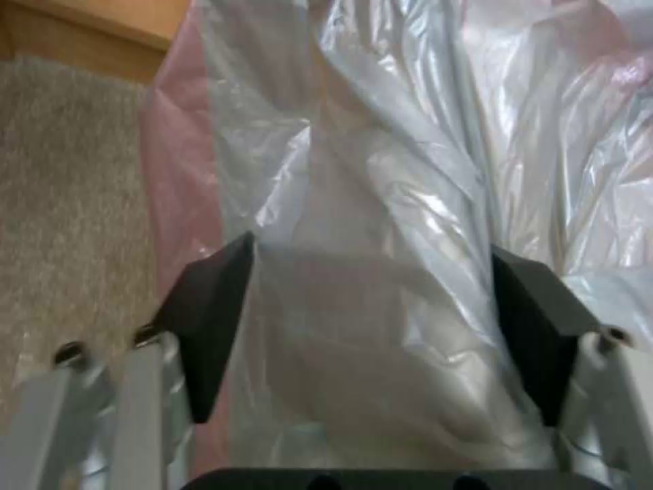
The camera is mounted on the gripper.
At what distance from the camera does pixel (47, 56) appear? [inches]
14.3
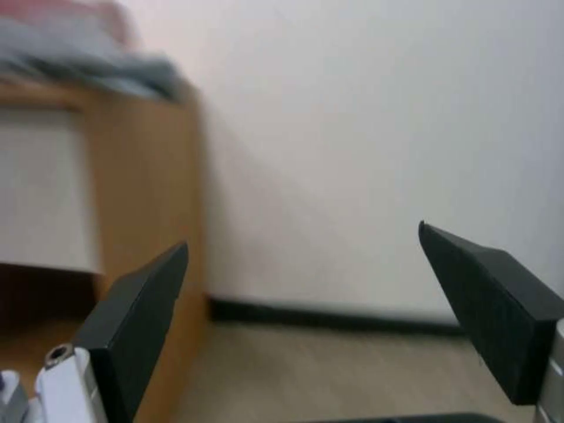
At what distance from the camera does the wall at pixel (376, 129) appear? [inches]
25.2
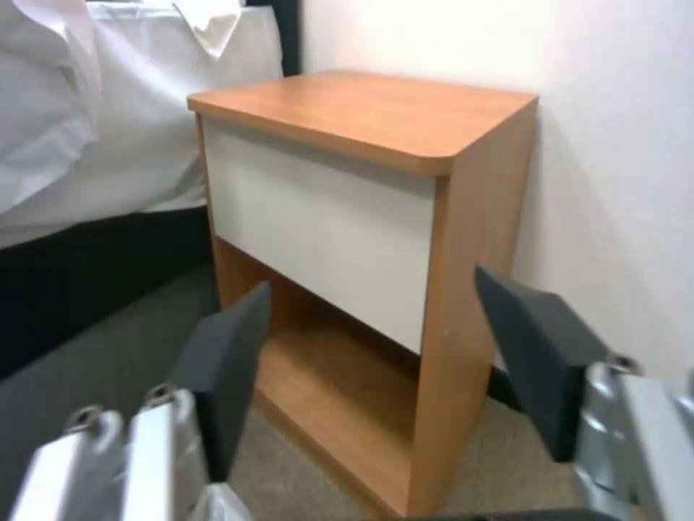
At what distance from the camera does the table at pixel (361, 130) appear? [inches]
15.0
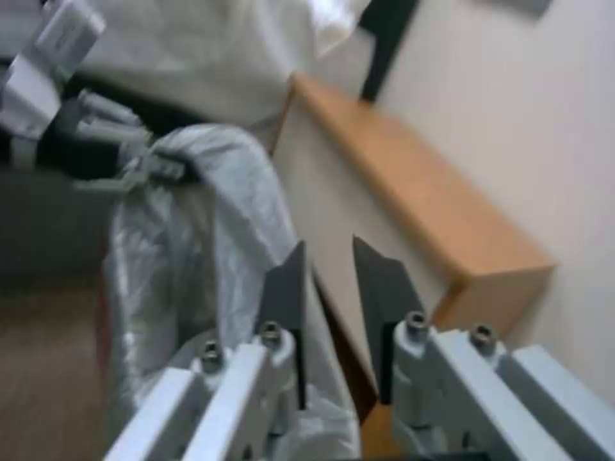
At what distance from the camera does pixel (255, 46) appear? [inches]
20.9
